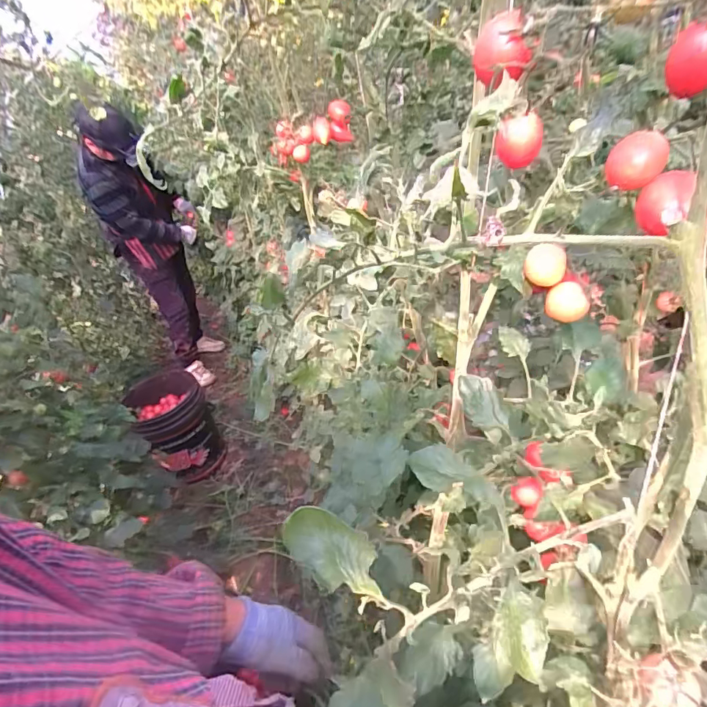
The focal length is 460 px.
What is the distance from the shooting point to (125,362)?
6.584ft

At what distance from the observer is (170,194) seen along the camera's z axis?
2307 mm

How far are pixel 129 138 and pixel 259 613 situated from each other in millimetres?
1833

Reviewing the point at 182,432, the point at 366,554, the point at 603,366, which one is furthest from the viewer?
the point at 182,432

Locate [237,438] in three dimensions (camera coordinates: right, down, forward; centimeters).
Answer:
(-52.2, 38.6, 207.4)

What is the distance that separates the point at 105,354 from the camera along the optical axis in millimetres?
1923

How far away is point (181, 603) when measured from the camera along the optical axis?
44.0cm

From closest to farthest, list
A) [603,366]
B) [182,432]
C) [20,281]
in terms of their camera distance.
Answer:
[603,366], [20,281], [182,432]

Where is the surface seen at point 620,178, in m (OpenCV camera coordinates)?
(0.133, -0.087, 0.228)

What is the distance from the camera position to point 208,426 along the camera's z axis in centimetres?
181.0

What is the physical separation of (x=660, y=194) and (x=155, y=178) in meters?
2.512

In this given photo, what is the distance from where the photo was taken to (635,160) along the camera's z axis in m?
0.223

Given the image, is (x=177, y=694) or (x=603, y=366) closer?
(x=177, y=694)

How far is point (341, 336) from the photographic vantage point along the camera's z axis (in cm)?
70.1

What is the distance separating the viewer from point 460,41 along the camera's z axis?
1.193 ft

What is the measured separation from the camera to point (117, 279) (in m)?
2.460

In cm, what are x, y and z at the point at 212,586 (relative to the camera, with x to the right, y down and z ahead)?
(-14.3, 23.5, 46.4)

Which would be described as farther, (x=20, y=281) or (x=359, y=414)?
(x=20, y=281)

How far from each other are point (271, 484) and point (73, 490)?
0.887 m

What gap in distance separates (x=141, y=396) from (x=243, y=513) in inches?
27.03

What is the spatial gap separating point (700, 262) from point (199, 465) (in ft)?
6.091

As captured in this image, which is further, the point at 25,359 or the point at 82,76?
the point at 82,76

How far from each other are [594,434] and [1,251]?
1.852m
